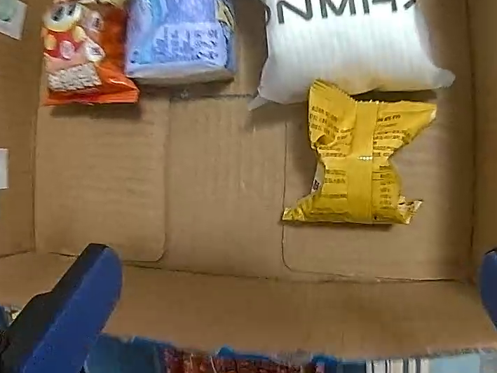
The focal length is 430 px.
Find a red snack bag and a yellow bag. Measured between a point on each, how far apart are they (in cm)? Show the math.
Red snack bag: at (85, 26), depth ~ 25.8 cm
Yellow bag: at (355, 137), depth ~ 25.1 cm
Offset in the image plane ~ 18.8 cm
Depth offset = 25.8 - 25.1 = 0.7 cm
Distance = sqrt(offset in the image plane**2 + depth offset**2) = sqrt(18.8**2 + 0.7**2) = 18.8 cm
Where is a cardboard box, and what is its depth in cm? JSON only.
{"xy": [183, 181], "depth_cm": 28.6}
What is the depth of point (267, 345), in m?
0.166
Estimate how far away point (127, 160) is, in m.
0.292
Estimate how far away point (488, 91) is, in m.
0.240
